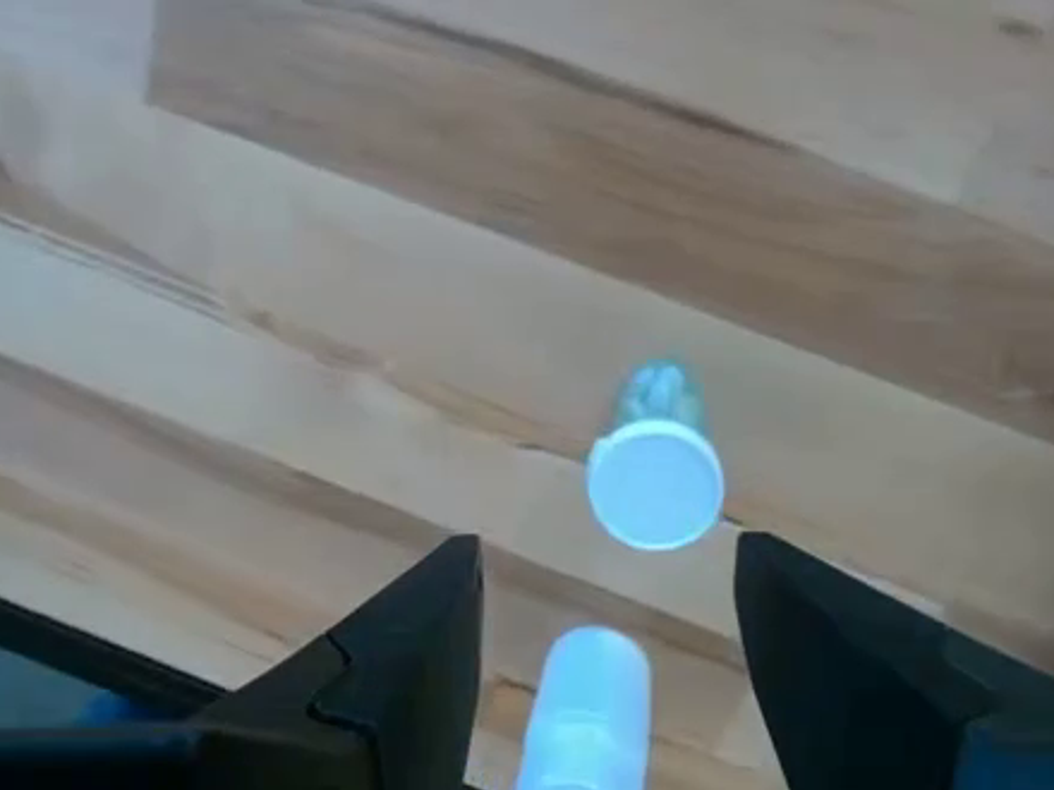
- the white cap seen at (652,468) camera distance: 15.0 centimetres.
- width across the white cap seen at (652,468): 2.6 centimetres.
